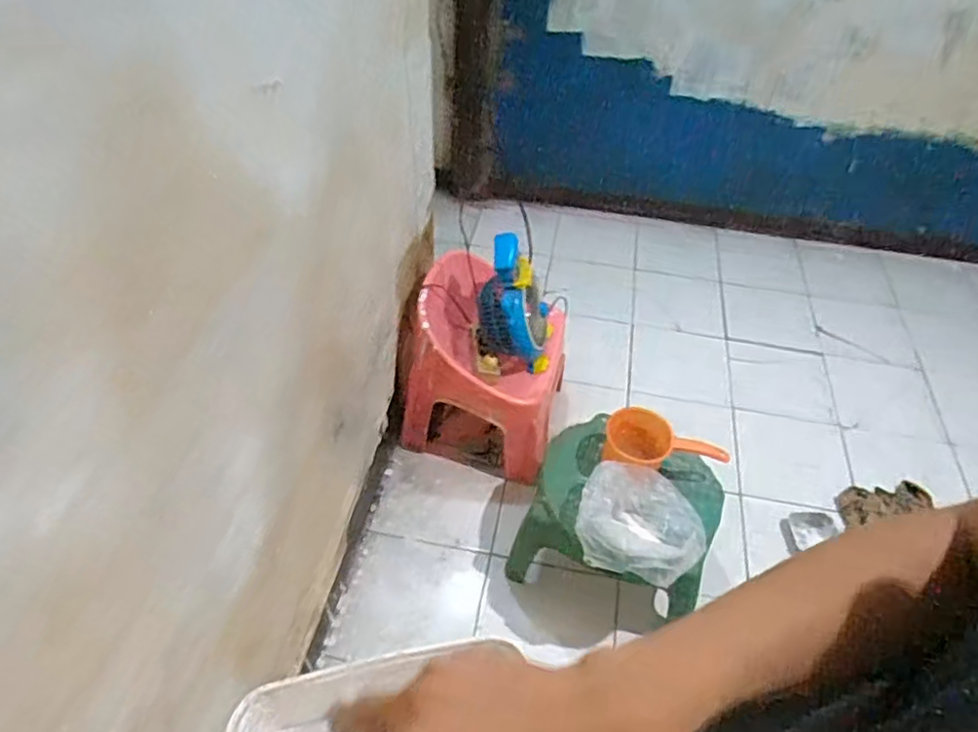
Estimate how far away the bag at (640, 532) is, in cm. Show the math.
Edges: (578, 504), (706, 543)
Real size ≈ 25.5 cm
Apparent size = √((706 - 578)² + (543 - 504)²) = 134 px
Focal length ≈ 670 px
Distance = focal length × real size / apparent size = 670 × 25.5 / 134 = 127.5 cm
